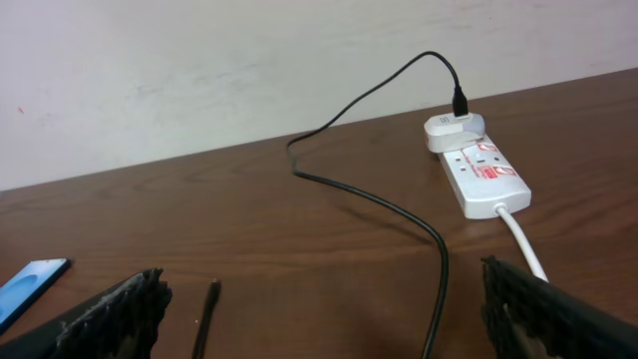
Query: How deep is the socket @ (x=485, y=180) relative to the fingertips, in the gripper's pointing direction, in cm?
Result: 23.5 cm forward.
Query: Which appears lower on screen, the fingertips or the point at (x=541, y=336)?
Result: The point at (x=541, y=336) is lower in the photo.
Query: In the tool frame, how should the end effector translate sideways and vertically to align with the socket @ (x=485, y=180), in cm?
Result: You'd move 17.7 cm to the right and 7.2 cm down.
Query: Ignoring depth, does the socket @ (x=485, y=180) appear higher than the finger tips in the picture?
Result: Yes.
